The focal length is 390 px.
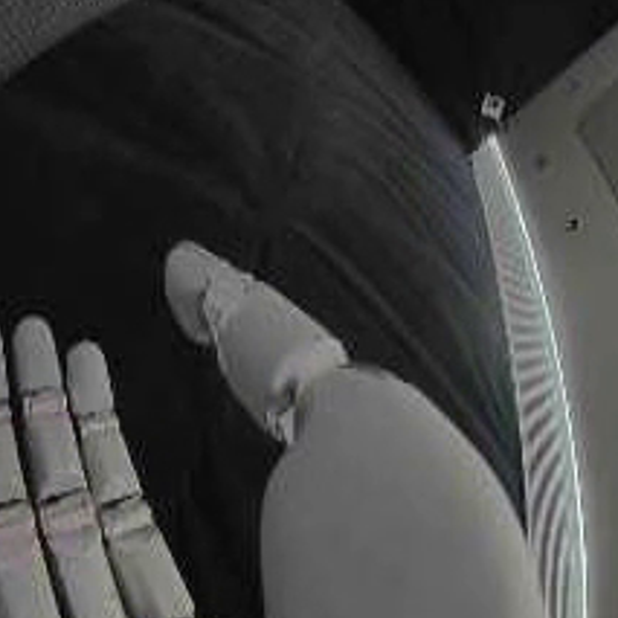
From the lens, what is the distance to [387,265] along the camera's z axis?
4.705 ft

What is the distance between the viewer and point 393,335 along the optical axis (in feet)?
4.204

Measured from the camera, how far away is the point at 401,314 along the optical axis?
1.373 m

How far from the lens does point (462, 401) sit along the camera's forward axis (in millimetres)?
1484

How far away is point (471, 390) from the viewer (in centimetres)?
158.0

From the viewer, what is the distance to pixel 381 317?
127.0 centimetres
